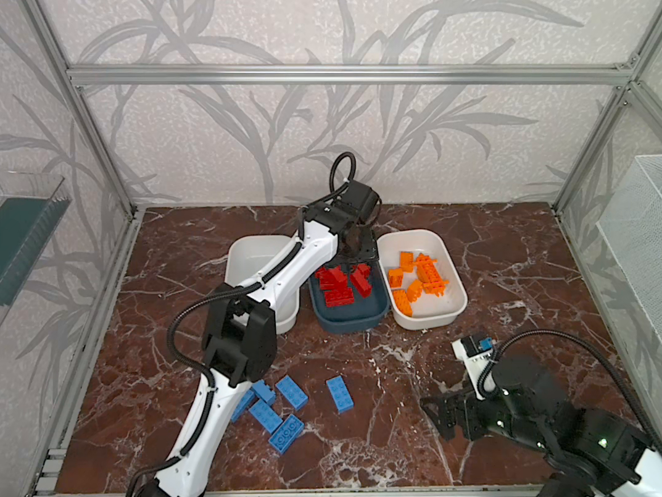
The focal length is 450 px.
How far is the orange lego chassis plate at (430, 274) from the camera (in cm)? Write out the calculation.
Endpoints: (418, 253), (441, 295)
True size ≈ 11.2 cm
Size in the image = √((441 − 418)² + (295 − 253)²) = 48 px
Depth = focal length × true size ÷ size in the image = 450 × 11.2 ÷ 48 = 105.0 cm
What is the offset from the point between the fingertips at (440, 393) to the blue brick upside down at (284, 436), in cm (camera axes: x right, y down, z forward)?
-26.7, 10.4, 7.7
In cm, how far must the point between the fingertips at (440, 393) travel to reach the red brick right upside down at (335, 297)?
33.9
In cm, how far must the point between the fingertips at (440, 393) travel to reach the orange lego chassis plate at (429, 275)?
33.4
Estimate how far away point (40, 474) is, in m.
0.833
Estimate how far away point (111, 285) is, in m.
1.106
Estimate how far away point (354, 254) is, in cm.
87.4
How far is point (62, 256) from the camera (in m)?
0.983
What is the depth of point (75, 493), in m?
0.792
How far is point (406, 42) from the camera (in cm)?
93.5
